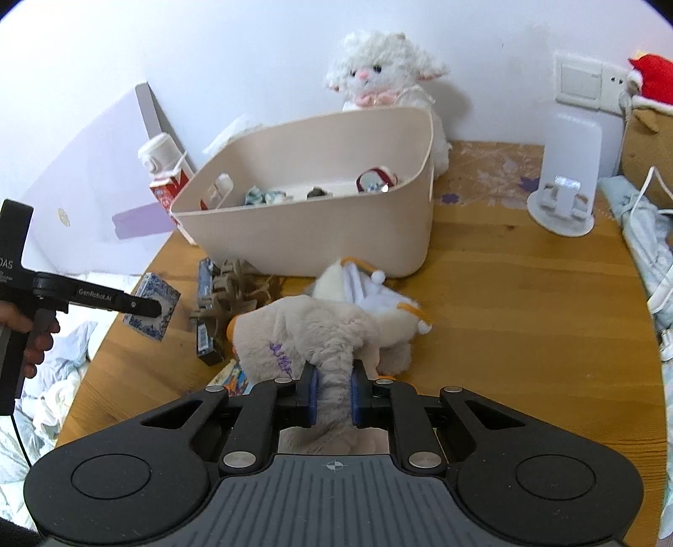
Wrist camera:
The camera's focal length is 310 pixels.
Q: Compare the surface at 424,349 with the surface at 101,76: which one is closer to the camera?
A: the surface at 424,349
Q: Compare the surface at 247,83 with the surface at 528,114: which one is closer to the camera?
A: the surface at 528,114
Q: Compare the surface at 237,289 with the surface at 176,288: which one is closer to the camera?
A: the surface at 237,289
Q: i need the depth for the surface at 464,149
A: approx. 42.8 centimeters
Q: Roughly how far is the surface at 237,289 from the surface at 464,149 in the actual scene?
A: approx. 39.3 centimeters
